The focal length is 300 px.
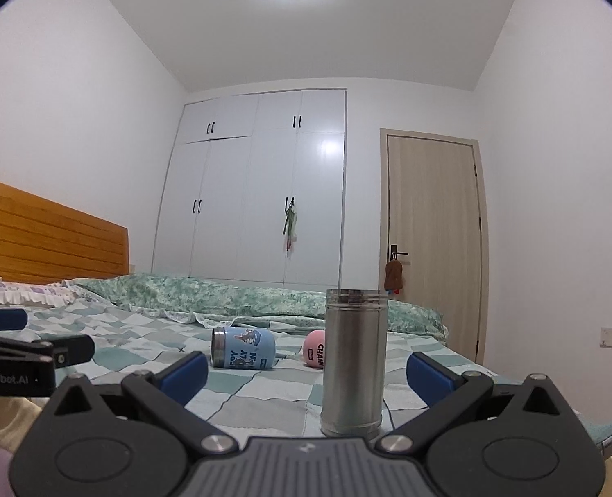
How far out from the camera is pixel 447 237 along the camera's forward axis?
2.287 meters

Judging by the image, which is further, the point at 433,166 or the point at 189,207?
the point at 189,207

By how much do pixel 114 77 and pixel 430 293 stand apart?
10.208ft

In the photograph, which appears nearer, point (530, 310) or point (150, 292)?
point (150, 292)

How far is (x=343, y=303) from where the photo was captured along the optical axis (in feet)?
0.916

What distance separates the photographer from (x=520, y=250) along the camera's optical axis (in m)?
1.760

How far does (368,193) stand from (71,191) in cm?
227.0

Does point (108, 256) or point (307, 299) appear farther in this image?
point (108, 256)

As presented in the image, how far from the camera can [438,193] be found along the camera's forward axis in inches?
92.92

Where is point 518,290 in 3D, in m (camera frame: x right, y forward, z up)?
(1.495, 1.749, -0.248)

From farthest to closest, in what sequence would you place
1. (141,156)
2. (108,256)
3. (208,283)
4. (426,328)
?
(141,156), (108,256), (208,283), (426,328)

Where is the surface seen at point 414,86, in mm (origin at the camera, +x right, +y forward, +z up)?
(1056, 2584, 1645)

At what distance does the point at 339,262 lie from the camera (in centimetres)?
236.5

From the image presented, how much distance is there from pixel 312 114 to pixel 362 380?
2764 mm

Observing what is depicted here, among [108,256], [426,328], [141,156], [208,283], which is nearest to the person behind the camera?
[426,328]

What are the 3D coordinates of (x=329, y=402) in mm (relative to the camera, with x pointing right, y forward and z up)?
(23, 264, -146)

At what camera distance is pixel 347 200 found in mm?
2449

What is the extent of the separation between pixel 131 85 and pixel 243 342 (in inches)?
104.10

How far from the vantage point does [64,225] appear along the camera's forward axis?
1505 millimetres

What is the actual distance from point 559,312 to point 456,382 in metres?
1.829

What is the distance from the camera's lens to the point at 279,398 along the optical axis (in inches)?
14.05

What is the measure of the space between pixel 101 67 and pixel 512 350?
3725 mm

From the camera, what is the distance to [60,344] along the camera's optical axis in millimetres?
129
